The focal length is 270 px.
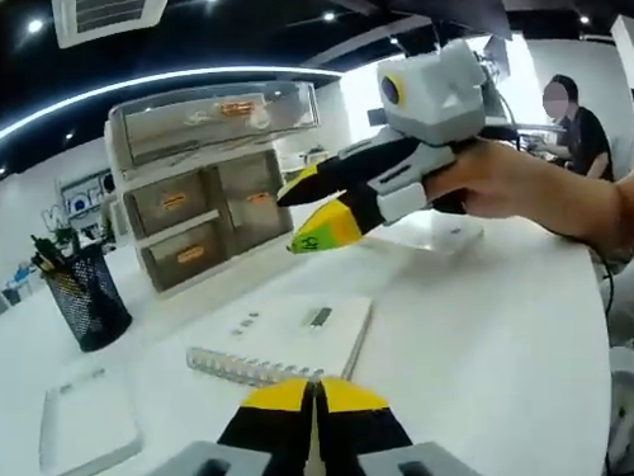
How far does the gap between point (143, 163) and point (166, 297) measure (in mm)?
181

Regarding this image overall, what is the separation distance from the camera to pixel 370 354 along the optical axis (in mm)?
149

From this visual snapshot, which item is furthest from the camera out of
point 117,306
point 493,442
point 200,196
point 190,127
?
point 200,196

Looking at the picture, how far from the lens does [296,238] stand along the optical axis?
0.591 feet

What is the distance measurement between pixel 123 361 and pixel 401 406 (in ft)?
0.74

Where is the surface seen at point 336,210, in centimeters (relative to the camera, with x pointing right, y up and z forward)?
(1.3, 1.8, 17.4)

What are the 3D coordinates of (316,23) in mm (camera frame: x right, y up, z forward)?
(-2, 3265, 3099)

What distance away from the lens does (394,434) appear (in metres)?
0.06

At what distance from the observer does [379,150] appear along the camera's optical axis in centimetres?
22.0

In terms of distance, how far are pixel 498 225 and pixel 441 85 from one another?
225 mm

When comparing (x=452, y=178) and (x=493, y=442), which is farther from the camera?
(x=452, y=178)

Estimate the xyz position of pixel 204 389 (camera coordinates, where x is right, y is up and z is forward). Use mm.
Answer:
(-72, -96, 141)

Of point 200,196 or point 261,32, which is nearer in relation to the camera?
point 200,196

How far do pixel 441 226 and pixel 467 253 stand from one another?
0.07 meters

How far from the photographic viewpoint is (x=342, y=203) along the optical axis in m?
0.18

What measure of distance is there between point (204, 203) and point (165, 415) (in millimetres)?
259

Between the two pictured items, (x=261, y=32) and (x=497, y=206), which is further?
(x=261, y=32)

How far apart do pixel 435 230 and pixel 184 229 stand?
303 millimetres

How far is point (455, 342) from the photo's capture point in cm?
13.9

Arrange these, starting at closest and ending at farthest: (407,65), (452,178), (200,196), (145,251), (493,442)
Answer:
(493,442), (407,65), (452,178), (145,251), (200,196)

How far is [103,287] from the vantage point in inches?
8.50

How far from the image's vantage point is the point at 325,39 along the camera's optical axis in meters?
3.70

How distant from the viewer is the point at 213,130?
216 mm
